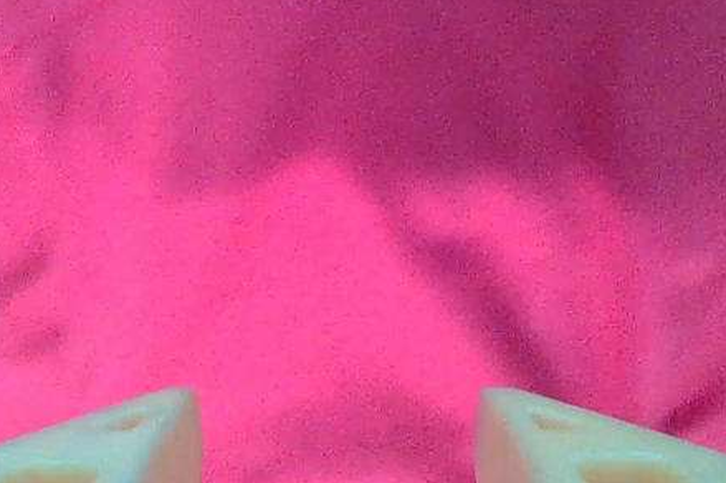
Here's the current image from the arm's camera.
> To center the red cloth @ <339, 101> on the gripper's axis, what sideways and vertical motion is required? I need it in cm. Format: JSON Count right and up as positive.
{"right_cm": 0.1, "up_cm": 1.9}
> How far ahead of your fingertips is the red cloth @ <339, 101>, counting only the way the gripper faces? I need it in cm. Format: JSON
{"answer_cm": 8.2}
